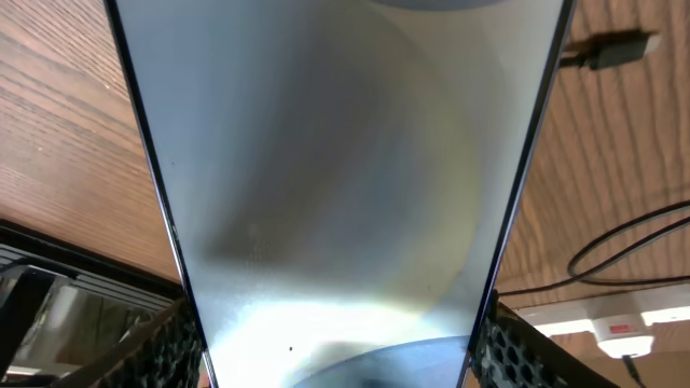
Prompt: From where the camera sits, does point x=223, y=189 lie nearer than point x=643, y=161? Reply YES or NO.
Response: YES

Prompt: From where the camera sits, does point x=202, y=290 lie nearer than point x=378, y=61? Reply YES or NO.
Response: NO

Prompt: From where the camera sits, does point x=316, y=350 lie nearer than point x=523, y=112? Reply YES or NO.
Response: NO

